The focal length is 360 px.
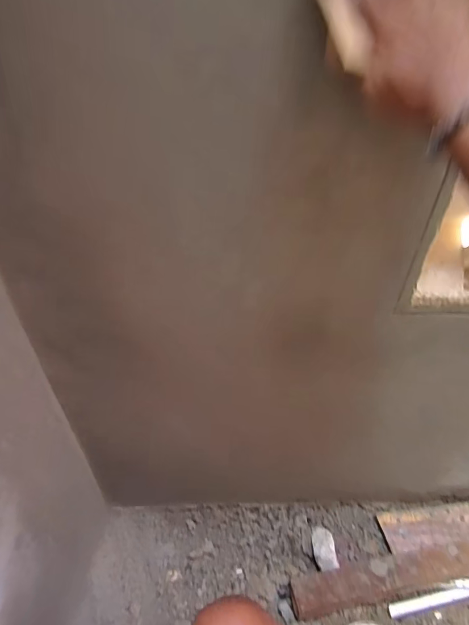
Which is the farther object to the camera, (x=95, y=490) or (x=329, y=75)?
(x=95, y=490)

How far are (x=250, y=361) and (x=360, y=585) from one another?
0.524 meters

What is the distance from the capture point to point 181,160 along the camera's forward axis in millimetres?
386

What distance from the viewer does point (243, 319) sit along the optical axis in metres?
0.511

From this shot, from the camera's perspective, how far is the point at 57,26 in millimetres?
318

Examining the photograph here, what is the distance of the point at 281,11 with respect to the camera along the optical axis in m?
0.301

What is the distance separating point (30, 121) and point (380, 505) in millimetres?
1012

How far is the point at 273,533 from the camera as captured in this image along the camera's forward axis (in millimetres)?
813

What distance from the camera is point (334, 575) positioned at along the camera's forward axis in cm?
72.4

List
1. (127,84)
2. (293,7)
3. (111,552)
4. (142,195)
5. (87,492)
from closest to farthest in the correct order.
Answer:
(293,7)
(127,84)
(142,195)
(87,492)
(111,552)

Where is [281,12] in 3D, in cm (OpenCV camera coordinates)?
(4.0, -25.2, 30.1)

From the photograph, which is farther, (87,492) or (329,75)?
(87,492)

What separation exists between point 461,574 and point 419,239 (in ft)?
2.346

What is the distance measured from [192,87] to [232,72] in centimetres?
4.0

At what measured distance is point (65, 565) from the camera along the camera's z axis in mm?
647

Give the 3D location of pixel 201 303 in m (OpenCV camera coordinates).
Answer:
(-0.046, -0.012, 0.495)

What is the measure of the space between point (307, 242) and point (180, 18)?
256mm

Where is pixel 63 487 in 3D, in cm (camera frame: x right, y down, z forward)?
(-29.8, 30.6, 62.8)

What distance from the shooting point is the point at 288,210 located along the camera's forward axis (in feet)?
1.371

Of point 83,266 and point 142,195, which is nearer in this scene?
point 142,195

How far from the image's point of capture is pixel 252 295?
48.7cm

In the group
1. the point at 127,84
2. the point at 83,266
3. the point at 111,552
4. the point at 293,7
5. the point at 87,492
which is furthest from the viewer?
the point at 111,552

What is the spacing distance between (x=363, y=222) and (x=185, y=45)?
261 millimetres
